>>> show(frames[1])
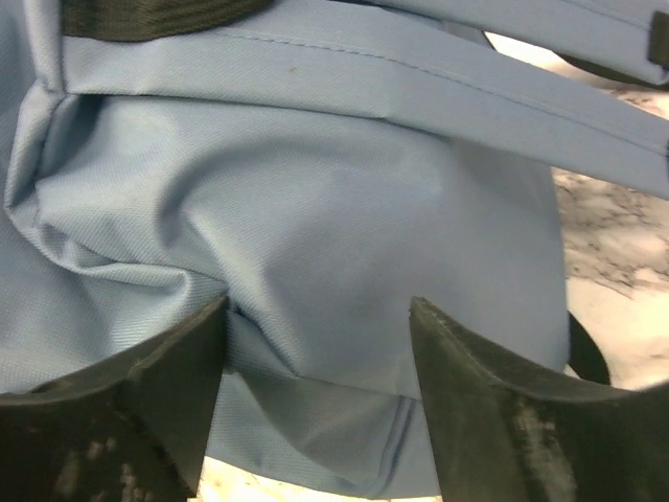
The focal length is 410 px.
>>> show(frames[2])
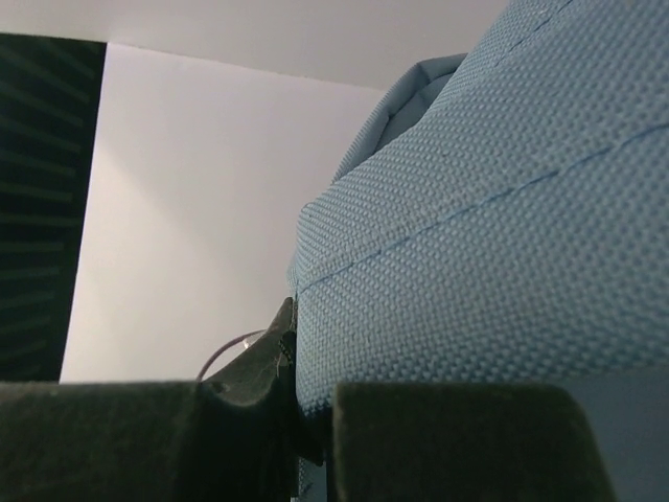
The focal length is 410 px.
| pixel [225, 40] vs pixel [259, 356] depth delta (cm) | 61.9 |
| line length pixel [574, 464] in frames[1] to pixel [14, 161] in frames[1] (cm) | 17.7 |
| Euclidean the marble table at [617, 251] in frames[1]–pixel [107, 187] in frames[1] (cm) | 33.1 |
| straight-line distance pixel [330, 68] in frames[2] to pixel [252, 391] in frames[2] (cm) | 77.7 |
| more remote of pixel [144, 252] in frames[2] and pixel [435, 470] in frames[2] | pixel [144, 252] in frames[2] |
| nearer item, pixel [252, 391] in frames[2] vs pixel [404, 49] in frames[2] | pixel [252, 391] in frames[2] |
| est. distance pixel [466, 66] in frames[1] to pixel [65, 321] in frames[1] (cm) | 17.3 |
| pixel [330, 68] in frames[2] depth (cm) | 75.4 |
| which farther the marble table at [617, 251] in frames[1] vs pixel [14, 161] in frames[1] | marble table at [617, 251] in frames[1] |
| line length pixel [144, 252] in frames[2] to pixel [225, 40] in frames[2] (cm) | 45.1 |
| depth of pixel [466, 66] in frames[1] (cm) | 15.6 |
